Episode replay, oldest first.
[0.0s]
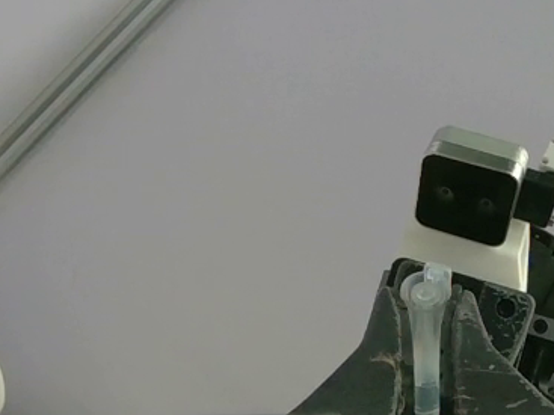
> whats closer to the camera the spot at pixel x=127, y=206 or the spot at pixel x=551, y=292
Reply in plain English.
Depth-wise, of the spot at pixel x=127, y=206 and the spot at pixel x=551, y=292, the nearer is the spot at pixel x=551, y=292.
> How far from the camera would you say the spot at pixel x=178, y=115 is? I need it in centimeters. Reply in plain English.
The range from the camera to the spot at pixel x=178, y=115 is 85.0 cm.
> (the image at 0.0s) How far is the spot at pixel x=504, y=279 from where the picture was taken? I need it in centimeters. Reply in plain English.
Seen from the camera, the spot at pixel x=504, y=279 lies at a depth of 26.4 cm.
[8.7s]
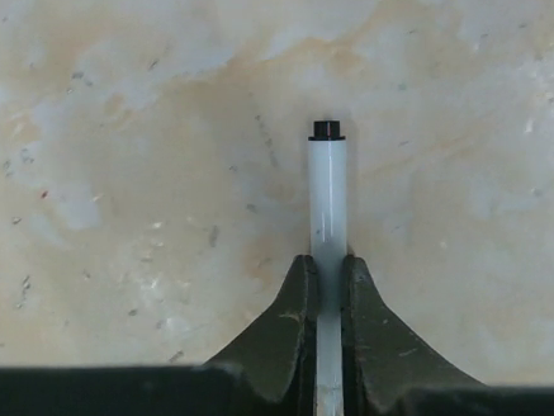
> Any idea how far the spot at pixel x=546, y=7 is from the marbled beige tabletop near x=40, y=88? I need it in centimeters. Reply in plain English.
Going straight from the spot at pixel x=546, y=7 to the marbled beige tabletop near x=40, y=88 covers 13.8 cm.
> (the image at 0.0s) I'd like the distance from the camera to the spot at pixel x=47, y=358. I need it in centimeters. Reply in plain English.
Seen from the camera, the spot at pixel x=47, y=358 lies at a depth of 83.2 cm.
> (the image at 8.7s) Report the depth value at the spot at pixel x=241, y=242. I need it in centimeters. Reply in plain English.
The depth of the spot at pixel x=241, y=242 is 15.6 cm.
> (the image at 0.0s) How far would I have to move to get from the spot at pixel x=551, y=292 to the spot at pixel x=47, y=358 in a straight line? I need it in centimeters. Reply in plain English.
As the crow flies, the spot at pixel x=551, y=292 to the spot at pixel x=47, y=358 is 65.8 cm.
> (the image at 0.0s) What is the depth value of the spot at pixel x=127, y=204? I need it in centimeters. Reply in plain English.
The spot at pixel x=127, y=204 appears at a camera distance of 84.4 cm.
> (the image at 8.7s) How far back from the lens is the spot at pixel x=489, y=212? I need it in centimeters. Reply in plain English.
The camera sees the spot at pixel x=489, y=212 at a depth of 14.2 cm.
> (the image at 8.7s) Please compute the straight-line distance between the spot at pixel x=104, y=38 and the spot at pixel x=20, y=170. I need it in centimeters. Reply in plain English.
A straight line from the spot at pixel x=104, y=38 to the spot at pixel x=20, y=170 would be 4.6 cm long.
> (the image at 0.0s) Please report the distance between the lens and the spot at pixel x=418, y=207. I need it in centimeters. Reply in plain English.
The spot at pixel x=418, y=207 sits 27.4 cm from the camera.
